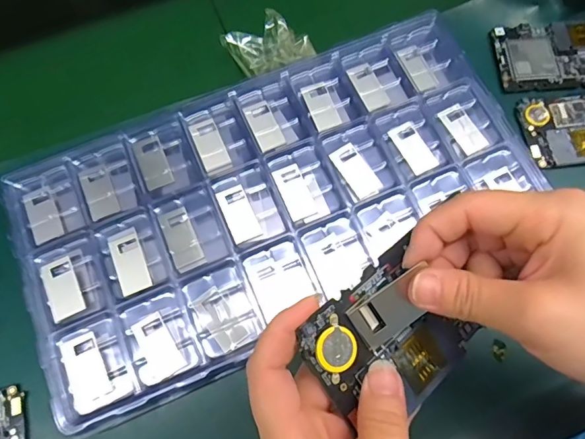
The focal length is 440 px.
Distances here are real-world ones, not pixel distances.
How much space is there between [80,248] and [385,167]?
24.4 centimetres

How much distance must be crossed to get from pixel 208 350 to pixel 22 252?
157 millimetres

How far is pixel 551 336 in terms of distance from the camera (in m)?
0.165

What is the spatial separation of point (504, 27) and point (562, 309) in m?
0.338

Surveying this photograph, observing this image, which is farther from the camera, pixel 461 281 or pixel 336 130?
pixel 336 130

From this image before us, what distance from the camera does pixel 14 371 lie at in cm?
32.4

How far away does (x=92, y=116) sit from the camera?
67.6 cm

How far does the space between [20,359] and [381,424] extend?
28.4 cm

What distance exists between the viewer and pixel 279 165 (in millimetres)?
347

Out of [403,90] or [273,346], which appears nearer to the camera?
[273,346]

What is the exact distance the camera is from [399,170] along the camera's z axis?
1.126 feet

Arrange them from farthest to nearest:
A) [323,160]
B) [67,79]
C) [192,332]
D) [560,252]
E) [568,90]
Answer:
[67,79] → [568,90] → [323,160] → [192,332] → [560,252]

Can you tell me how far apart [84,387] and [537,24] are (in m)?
0.488

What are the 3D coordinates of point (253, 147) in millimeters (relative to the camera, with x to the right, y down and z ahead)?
(-30, -57, 343)

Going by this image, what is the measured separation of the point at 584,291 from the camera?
0.533 feet

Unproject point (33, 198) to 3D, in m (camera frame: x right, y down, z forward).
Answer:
(-0.202, -0.017, 0.342)

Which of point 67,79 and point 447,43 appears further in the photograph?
point 67,79

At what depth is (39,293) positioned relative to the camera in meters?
0.317

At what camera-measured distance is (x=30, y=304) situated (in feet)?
1.018

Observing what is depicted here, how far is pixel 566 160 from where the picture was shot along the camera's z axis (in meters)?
0.365

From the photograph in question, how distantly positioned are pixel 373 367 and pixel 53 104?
0.639m

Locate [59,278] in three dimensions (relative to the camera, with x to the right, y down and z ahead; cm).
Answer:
(-17.2, 4.4, 32.3)

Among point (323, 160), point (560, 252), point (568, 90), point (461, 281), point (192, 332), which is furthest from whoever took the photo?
point (568, 90)
